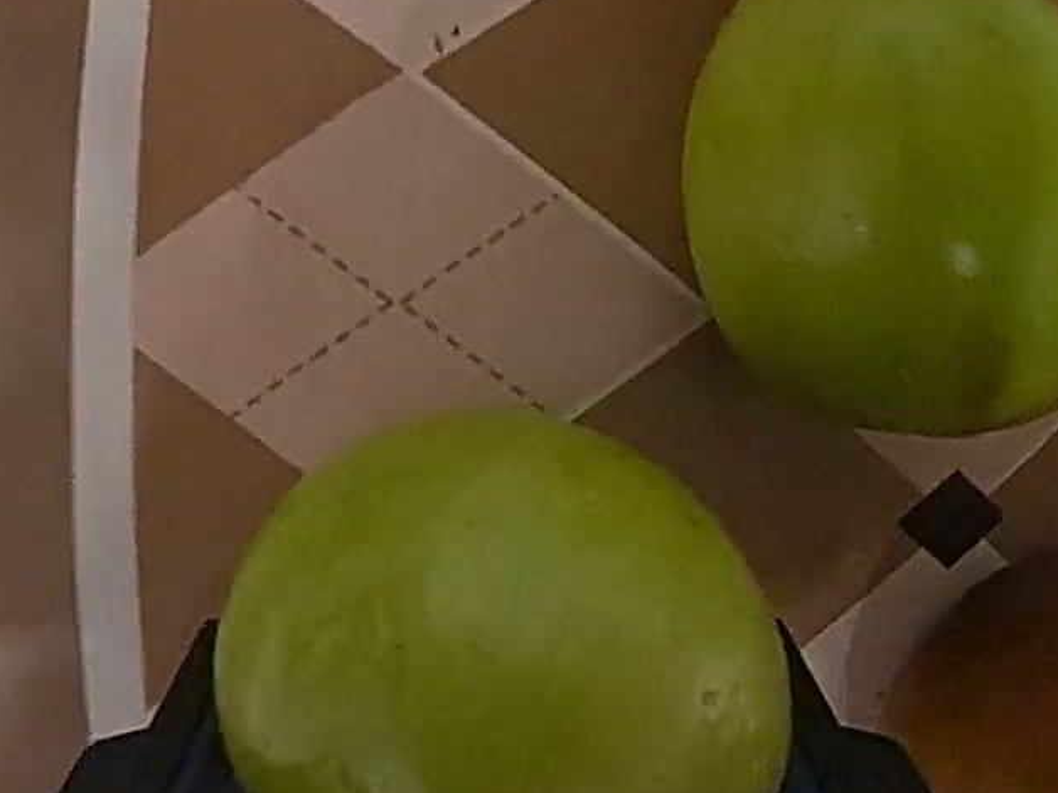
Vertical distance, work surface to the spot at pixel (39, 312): 0.000 m
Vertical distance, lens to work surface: 0.133 m
